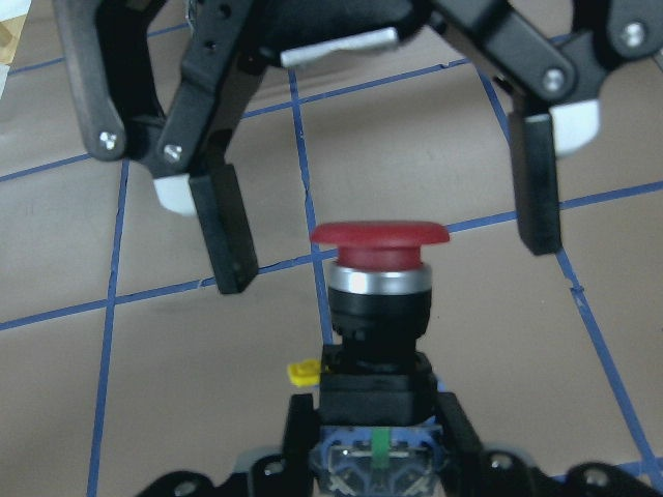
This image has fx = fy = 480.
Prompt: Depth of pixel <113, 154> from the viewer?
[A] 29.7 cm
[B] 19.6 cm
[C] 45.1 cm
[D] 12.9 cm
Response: [D] 12.9 cm

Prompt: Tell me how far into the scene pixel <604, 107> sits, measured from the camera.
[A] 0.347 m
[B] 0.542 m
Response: [B] 0.542 m

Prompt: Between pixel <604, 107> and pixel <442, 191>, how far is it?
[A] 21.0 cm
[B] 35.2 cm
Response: [A] 21.0 cm

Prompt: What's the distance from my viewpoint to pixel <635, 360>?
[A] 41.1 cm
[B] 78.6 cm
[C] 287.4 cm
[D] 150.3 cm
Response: [A] 41.1 cm

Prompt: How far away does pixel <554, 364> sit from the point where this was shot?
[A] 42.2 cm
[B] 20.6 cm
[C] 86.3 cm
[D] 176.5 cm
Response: [A] 42.2 cm

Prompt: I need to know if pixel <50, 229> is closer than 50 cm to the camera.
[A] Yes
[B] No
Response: [B] No

